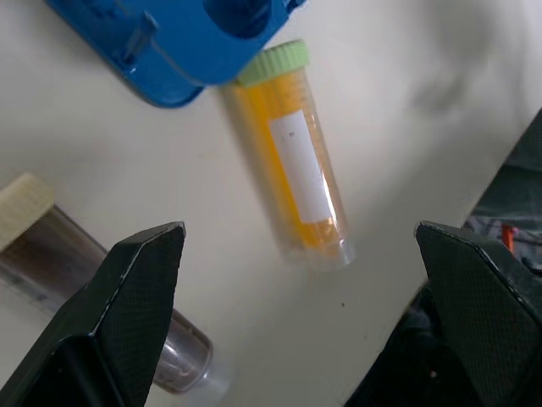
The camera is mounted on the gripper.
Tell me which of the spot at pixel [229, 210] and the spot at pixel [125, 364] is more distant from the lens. the spot at pixel [229, 210]
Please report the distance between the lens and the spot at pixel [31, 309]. ~12.8 cm
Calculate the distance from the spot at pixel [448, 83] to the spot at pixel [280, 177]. ~19.2 cm
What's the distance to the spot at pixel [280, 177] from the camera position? ~17.4 cm
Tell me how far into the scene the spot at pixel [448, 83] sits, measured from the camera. ~27.3 cm
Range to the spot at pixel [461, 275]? ~7.8 cm
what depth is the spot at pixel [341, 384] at ~23.2 cm
